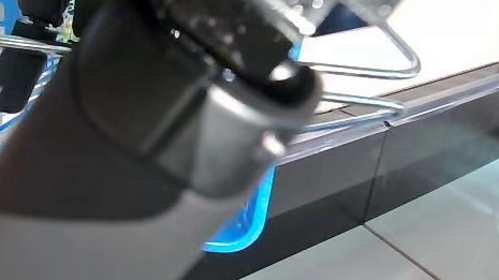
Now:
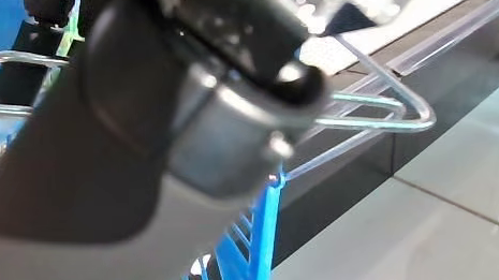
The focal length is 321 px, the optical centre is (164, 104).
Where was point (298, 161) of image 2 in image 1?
hidden
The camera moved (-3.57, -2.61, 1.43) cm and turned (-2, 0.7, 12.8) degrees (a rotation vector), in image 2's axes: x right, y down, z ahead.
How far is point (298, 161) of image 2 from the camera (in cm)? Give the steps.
In image 1: hidden, so can't triangulate
Estimated depth ~ 66.0 cm
